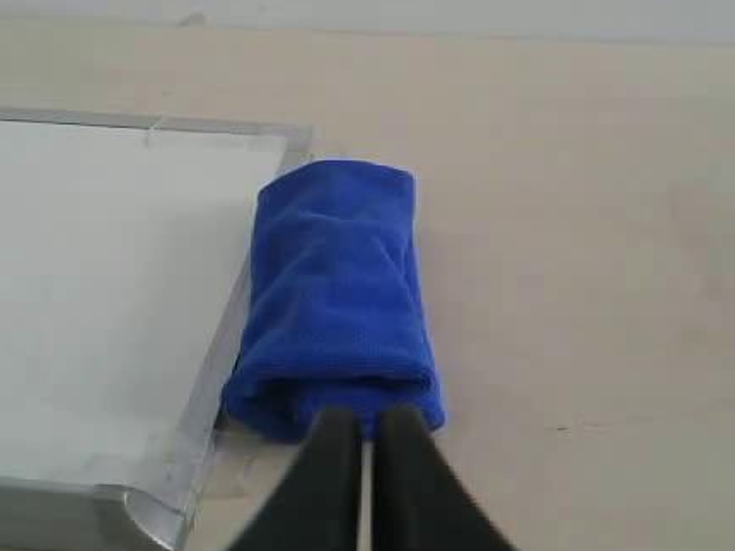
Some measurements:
Question: Answer this for the image: point (280, 408) closer to the camera than point (439, 62)? Yes or no?
Answer: yes

Question: Between point (176, 154) and point (502, 282), which is further from where the shot was taken?
Answer: Farther: point (176, 154)

Question: How far is point (567, 382) located from point (502, 282) in m?
Answer: Somewhere around 0.070 m.

Question: Compute the depth of point (717, 77) in camera coordinates. Give it in m.
Answer: The camera is 0.598 m from point (717, 77).

Question: I want to know how far point (186, 272) is from the camera. Give it in m.
Answer: I'd estimate 0.426 m.

